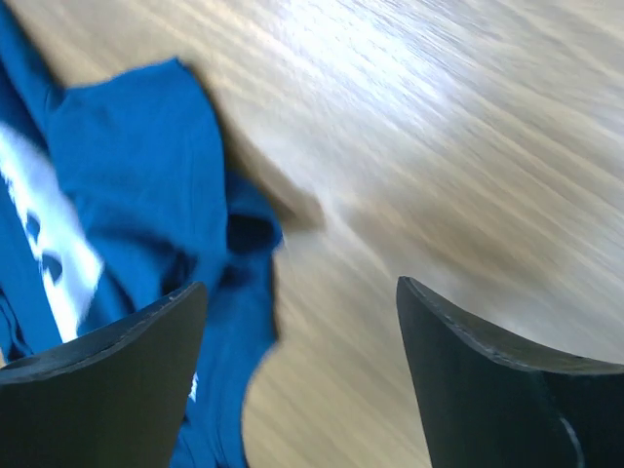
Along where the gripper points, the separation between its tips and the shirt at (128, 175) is 4.1 inches.
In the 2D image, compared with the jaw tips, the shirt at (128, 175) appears higher.
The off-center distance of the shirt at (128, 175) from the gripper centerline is 4.4 inches left.
